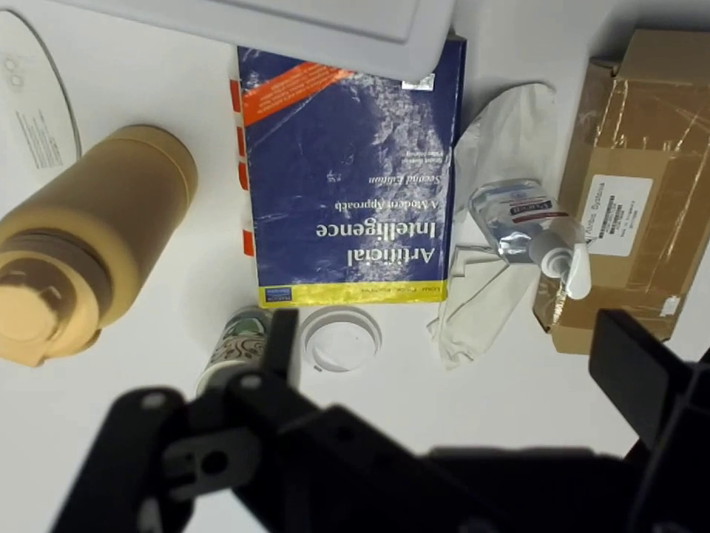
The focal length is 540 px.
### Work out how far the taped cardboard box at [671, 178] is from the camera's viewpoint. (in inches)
18.9 in.

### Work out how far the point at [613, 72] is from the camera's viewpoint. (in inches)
17.7 in.

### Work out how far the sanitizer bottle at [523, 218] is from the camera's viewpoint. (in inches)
17.8 in.

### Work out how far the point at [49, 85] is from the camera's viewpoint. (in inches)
18.0 in.

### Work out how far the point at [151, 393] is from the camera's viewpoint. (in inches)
4.2 in.

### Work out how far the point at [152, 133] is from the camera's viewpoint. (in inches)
18.3 in.

